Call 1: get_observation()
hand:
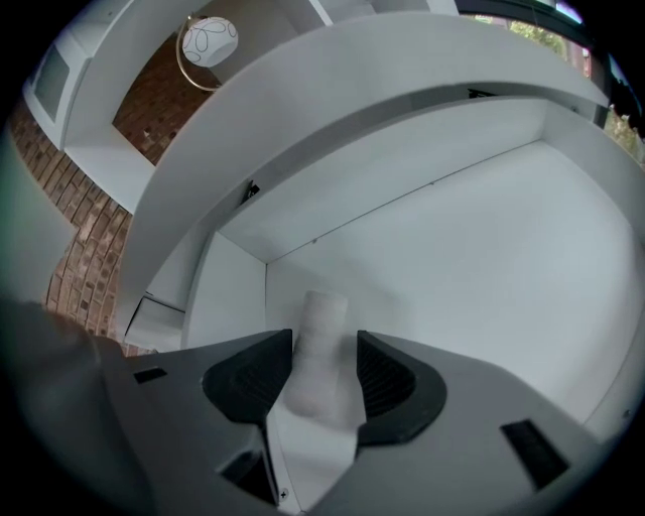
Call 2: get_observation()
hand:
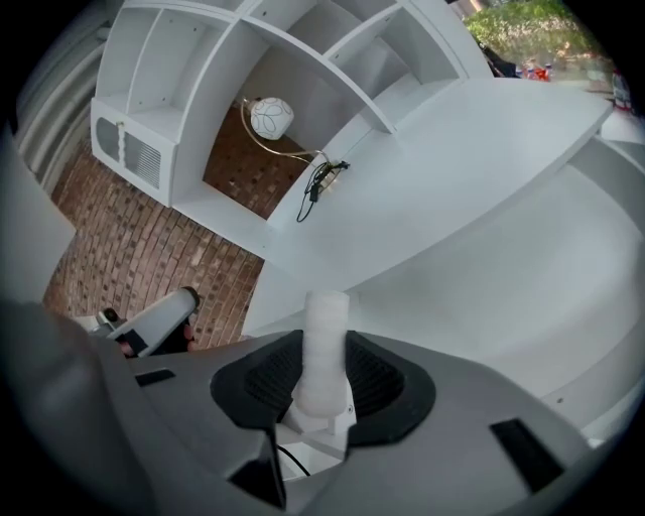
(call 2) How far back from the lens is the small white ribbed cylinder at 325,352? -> ~4.0 inches.
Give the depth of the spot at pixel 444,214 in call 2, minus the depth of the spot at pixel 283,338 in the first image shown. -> 1.7 inches.
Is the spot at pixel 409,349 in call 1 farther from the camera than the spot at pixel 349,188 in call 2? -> No.
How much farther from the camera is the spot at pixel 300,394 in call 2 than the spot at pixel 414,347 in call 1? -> 1.3 inches.
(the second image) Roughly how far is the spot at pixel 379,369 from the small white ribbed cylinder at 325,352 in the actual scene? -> ~1.8 inches.
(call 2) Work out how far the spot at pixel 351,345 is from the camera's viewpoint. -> ~3.8 inches.
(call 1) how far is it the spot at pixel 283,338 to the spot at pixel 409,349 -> ~2.9 inches.
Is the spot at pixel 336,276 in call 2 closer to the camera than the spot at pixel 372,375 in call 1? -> No.
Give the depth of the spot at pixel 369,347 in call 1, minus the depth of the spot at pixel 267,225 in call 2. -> -29.6 inches.
